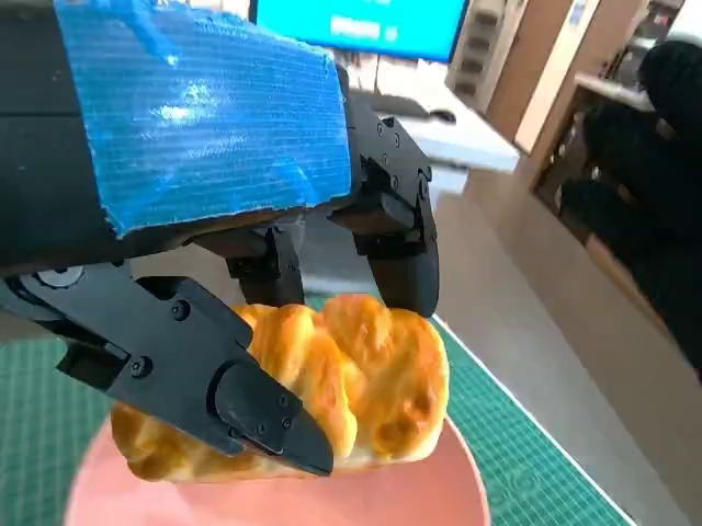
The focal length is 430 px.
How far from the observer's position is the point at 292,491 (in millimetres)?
285

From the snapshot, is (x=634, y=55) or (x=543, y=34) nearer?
(x=634, y=55)

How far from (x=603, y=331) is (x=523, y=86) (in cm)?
270.8

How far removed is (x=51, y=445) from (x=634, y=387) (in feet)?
6.06

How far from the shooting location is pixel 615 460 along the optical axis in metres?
1.30

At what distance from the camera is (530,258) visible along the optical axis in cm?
231.3

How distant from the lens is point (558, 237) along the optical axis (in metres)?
2.63

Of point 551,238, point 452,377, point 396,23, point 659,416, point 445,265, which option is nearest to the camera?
point 452,377

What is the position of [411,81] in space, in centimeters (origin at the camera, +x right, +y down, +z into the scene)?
(22.2, -65.8, 152.9)

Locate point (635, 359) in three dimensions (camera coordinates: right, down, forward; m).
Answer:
(1.159, 0.383, 1.727)

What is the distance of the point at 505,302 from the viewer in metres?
1.89

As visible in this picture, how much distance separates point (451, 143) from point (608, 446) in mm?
1077

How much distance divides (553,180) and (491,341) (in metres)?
1.78

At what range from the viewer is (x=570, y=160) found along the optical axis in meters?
2.81

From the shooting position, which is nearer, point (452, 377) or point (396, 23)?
point (452, 377)

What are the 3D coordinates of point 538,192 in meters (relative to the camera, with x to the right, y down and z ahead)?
(1.359, -0.531, 3.094)

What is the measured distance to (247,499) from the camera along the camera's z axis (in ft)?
0.89

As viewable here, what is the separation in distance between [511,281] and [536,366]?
564 millimetres

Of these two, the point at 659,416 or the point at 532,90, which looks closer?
the point at 659,416

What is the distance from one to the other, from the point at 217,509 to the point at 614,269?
8.238ft

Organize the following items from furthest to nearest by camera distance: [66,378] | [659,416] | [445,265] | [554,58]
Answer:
[554,58], [445,265], [659,416], [66,378]

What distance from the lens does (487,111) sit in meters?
4.36

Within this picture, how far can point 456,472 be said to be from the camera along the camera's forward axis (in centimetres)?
24.2
